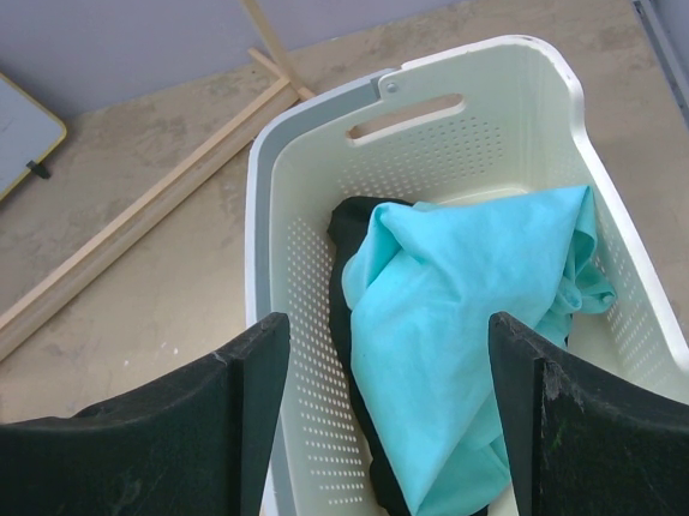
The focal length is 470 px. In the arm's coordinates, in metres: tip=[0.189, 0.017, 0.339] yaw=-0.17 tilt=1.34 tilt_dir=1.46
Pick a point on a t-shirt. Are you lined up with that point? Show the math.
T-shirt: at (456, 291)
Where the gripper would land if it went straight down: (472, 416)
Error right in the picture ≈ 0.002 m
Error up in the picture ≈ 0.074 m
Picture right, in the arm's axes = (cos(yaw), sin(yaw)) = (cos(-0.17), sin(-0.17)) = (0.986, -0.169)
Picture up, in the arm's axes = (-sin(yaw), cos(yaw)) = (0.169, 0.986)
Move = error right · picture right + error up · picture up = 0.002 · (0.986, -0.169) + 0.074 · (0.169, 0.986) = (0.014, 0.073) m
Goal = tip + move = (0.189, 0.017) + (0.014, 0.073) = (0.203, 0.090) m
Distance to move = √(0.014² + 0.073²) = 0.074 m
Lined up (within 0.02 m)? 0.074 ≥ 0.02, so no
